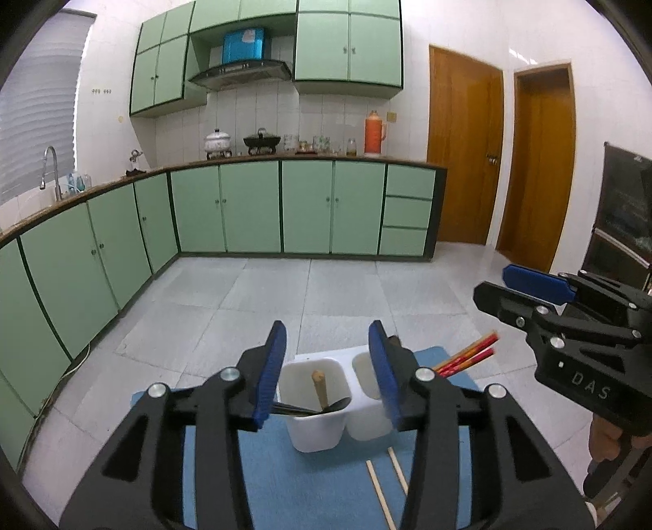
Is it the case that the spot at (x=440, y=115) is closer to the camera than the spot at (x=234, y=289)?
No

Is it the case that the spot at (x=489, y=331) is closer to the camera than the spot at (x=281, y=204)?
Yes

Is it the case that the spot at (x=351, y=69) is closer to the camera than the spot at (x=465, y=206)?
Yes

How far back from the lens is the spot at (x=301, y=160)?
1.60 m

distance the spot at (x=351, y=69) and the spot at (x=301, y=160)
0.79 m

Work out how far the spot at (x=281, y=204) is from the spot at (x=465, y=206).
1.86 m

What's the length of the vector from the spot at (x=489, y=331) to the spot at (x=234, y=289)?
1.58 m

